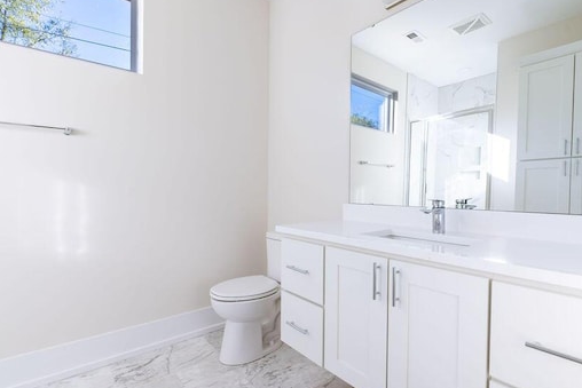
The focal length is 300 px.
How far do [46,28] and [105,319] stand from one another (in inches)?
66.5

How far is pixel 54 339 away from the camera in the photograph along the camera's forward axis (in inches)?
60.0

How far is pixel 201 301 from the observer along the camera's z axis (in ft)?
6.87

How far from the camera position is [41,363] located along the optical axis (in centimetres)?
148

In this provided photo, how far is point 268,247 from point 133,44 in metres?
1.62

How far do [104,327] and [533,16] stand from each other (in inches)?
101

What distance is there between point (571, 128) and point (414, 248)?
738mm

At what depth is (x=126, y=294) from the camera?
177 centimetres

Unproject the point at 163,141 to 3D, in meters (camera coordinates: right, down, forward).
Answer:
(-0.84, -0.35, 1.89)

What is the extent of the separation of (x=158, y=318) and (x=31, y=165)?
116cm

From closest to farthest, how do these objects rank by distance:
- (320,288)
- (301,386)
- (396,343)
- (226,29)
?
(396,343) → (320,288) → (301,386) → (226,29)

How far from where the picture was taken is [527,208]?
1.22m

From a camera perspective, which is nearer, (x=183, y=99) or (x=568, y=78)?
(x=568, y=78)

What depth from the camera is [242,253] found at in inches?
91.1

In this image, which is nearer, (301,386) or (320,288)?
(320,288)

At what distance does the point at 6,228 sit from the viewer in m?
1.39

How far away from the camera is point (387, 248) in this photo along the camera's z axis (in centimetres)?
105

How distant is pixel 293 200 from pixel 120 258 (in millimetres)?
1205

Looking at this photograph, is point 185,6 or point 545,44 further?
point 185,6

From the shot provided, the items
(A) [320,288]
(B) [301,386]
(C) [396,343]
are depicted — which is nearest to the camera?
(C) [396,343]

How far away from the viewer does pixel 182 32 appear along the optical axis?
6.41ft

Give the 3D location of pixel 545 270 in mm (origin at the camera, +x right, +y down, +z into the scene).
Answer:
(582, 176, 725)

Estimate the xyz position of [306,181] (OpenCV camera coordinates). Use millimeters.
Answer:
(102, -91, 2128)
